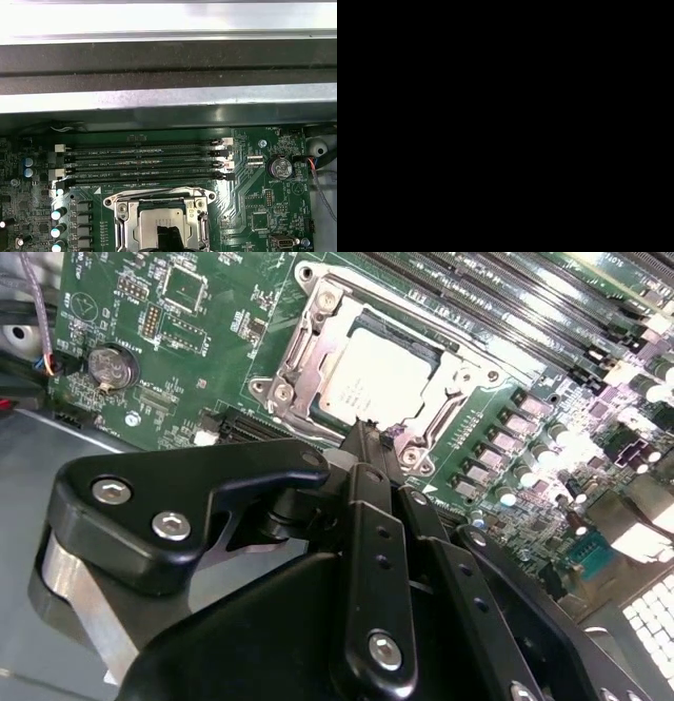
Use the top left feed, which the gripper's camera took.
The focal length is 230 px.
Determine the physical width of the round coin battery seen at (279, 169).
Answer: 2.4 centimeters.
